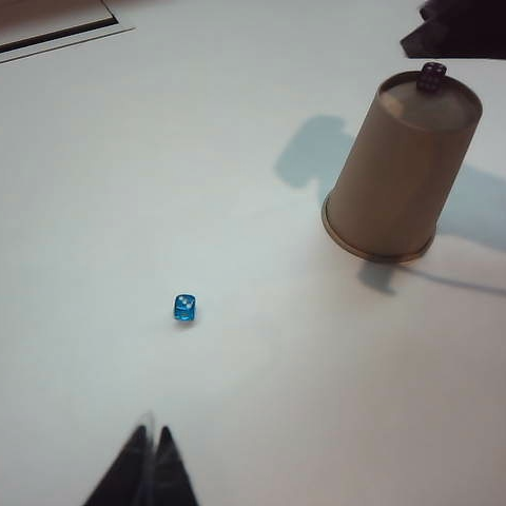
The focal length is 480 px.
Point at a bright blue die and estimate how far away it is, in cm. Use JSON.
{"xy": [185, 303], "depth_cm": 27.0}
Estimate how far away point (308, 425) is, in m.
0.24
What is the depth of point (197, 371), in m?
0.26
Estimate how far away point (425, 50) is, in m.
0.23
